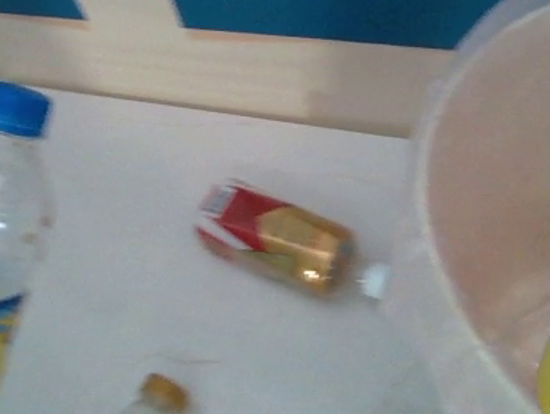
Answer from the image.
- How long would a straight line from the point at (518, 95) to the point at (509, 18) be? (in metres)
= 0.058
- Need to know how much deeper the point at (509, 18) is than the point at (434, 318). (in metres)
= 0.055
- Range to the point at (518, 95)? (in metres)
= 0.326
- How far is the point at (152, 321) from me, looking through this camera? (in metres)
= 0.567
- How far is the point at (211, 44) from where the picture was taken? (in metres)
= 0.606
